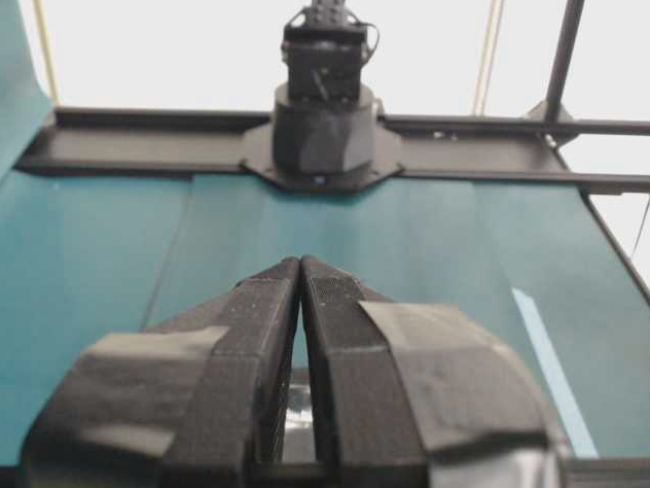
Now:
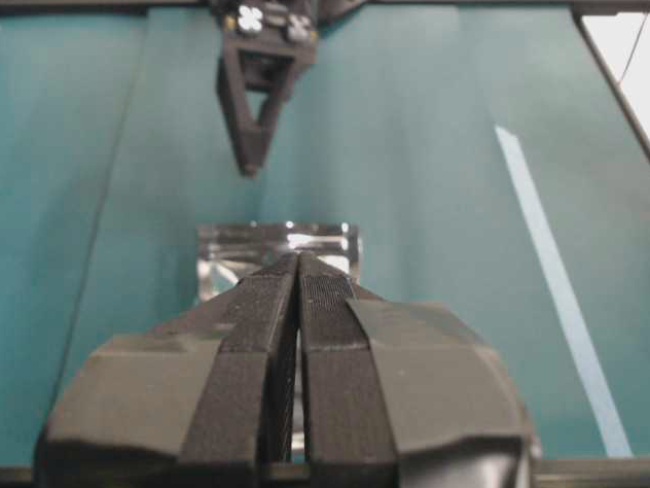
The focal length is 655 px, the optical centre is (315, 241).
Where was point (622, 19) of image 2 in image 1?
[627, 199]
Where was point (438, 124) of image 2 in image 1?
[458, 283]
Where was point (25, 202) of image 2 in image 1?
[68, 335]
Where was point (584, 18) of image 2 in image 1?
[592, 197]
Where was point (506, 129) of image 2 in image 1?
[522, 291]
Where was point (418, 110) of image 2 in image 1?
[438, 271]
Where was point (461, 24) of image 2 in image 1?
[476, 197]
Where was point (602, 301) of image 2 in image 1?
[623, 454]
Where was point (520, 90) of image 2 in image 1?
[535, 257]
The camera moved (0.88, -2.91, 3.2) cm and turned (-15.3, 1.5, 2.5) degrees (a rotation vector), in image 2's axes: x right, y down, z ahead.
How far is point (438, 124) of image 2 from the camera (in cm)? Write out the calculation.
Match in image 1: (458, 283)
Lens distortion: small
With the camera's turn undone = (458, 283) rotated by (15.3, -1.5, -2.5) degrees = (441, 100)
Shift in y = 100 - 124 = -24 px
Pixels from centre = 100 - 241 = -141 px
Depth = (focal length * move down - pixels from centre * move ahead) / shift = (655 * (-2.91) - (-141) * 3.2) / (-24) = (-1906.05 - (-451.2)) / (-24) = -1454.85 / (-24) = 60.6 cm
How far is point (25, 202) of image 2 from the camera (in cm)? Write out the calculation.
Match in image 1: (68, 335)
Lens distortion: small
With the camera's turn undone = (68, 335) rotated by (15.3, -1.5, -2.5) degrees = (50, 170)
Shift in y = 170 - 202 = -32 px
Pixels from centre = 170 - 241 = -71 px
Depth = (focal length * move down - pixels from centre * move ahead) / shift = (655 * (-2.91) - (-71) * 3.2) / (-32) = (-1906.05 - (-227.2)) / (-32) = -1678.85 / (-32) = 52.5 cm
